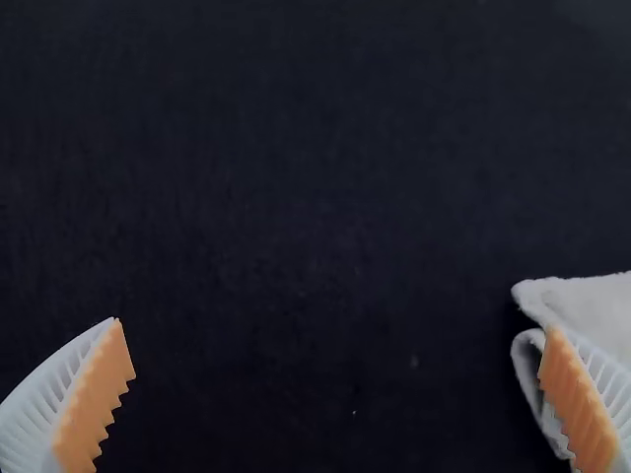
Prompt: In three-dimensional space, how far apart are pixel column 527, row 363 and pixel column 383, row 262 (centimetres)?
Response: Approximately 8.5 centimetres.

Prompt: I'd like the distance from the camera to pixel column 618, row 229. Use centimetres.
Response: Approximately 31.6 centimetres.

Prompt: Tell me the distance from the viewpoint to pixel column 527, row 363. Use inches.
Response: Approximately 9.4 inches.

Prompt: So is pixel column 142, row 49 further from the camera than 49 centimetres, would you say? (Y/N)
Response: N.

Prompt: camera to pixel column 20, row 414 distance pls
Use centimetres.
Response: Approximately 6.0 centimetres.

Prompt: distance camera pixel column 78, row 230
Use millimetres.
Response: Approximately 213 millimetres.

